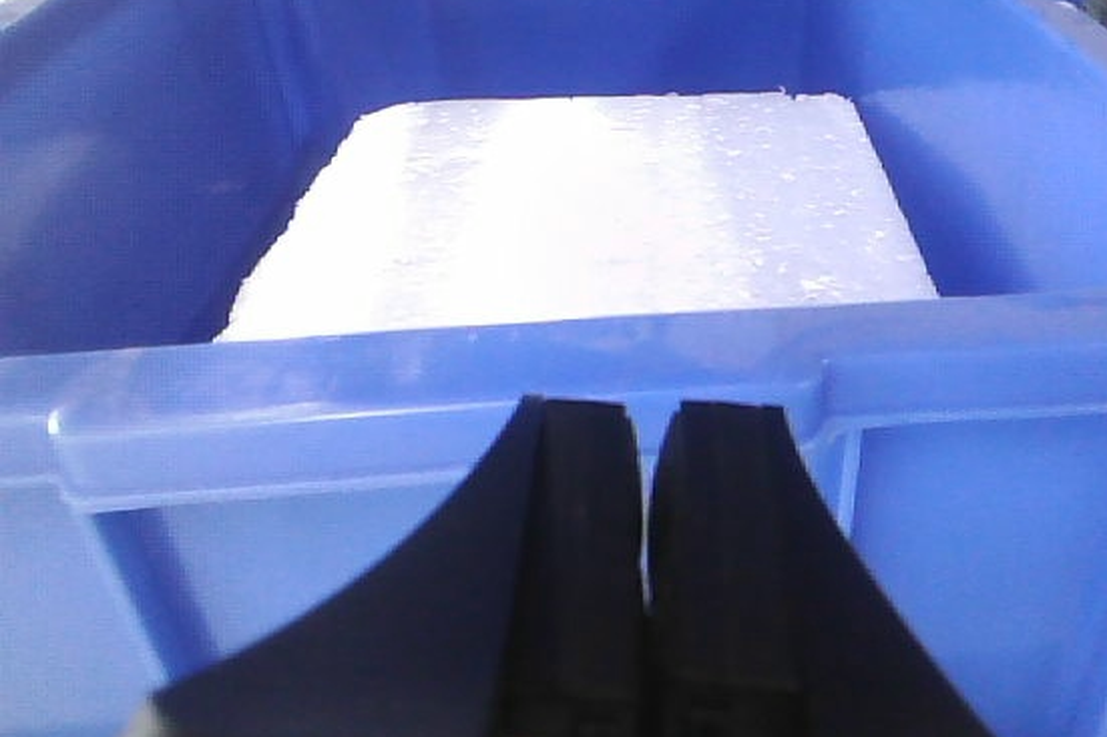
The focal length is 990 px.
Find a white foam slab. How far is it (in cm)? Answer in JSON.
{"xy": [457, 213], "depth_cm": 40.3}
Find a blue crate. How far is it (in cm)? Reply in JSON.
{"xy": [1041, 446], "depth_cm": 19.0}
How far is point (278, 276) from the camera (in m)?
0.37
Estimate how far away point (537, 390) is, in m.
0.16
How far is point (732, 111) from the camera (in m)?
0.49
